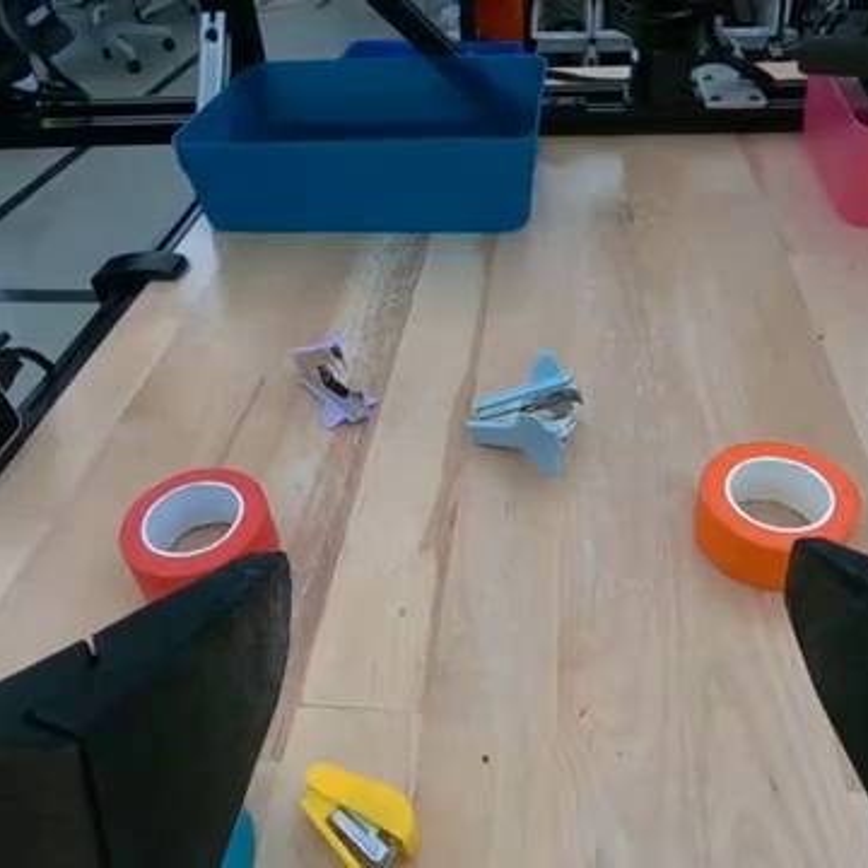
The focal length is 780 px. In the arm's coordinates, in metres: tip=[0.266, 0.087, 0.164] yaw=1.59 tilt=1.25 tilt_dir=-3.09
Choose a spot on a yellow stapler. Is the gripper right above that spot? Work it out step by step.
Yellow stapler: pixel (360, 816)
Going straight down, the gripper lands: below the image
Offset right in the image ≈ -0.056 m
Offset up in the image ≈ 0.039 m
Image right, in the arm's axes = (cos(yaw), sin(yaw)) = (cos(1.59), sin(1.59)) = (-0.019, 1.000)
Image up, in the arm's axes = (-sin(yaw), cos(yaw)) = (-1.000, -0.019)
Move = offset right × image right + offset up × image up = -0.056 × (-0.019, 1.000) + 0.039 × (-1.000, -0.019) = (-0.038, -0.057) m
New position = tip + move = (0.266, 0.087) + (-0.038, -0.057) = (0.228, 0.030) m
Length of the move = √((-0.038)² + (-0.057)²) = 0.069 m
Lined up (within 0.02 m)? 0.069 ≥ 0.02, so no
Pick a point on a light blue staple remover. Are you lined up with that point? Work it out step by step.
Light blue staple remover: pixel (522, 420)
Going straight down, the gripper lands: below the image
Offset right in the image ≈ 0.003 m
Offset up in the image ≈ 0.209 m
Image right, in the arm's axes = (cos(yaw), sin(yaw)) = (cos(1.59), sin(1.59)) = (-0.019, 1.000)
Image up, in the arm's axes = (-sin(yaw), cos(yaw)) = (-1.000, -0.019)
Move = offset right × image right + offset up × image up = 0.003 × (-0.019, 1.000) + 0.209 × (-1.000, -0.019) = (-0.209, -0.001) m
New position = tip + move = (0.266, 0.087) + (-0.209, -0.001) = (0.057, 0.086) m
Length of the move = √((-0.209)² + (-0.001)²) = 0.209 m
Lined up (within 0.02 m)? 0.209 ≥ 0.02, so no
